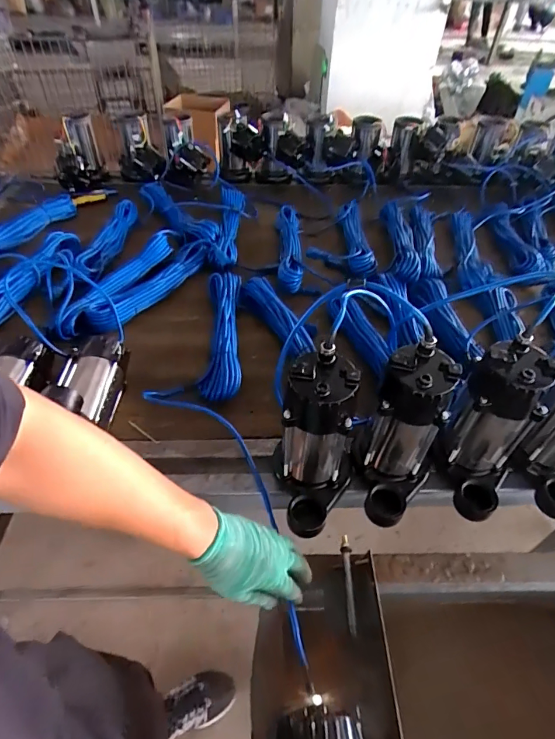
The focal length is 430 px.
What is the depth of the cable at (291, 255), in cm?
110.1
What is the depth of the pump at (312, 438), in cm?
58.0
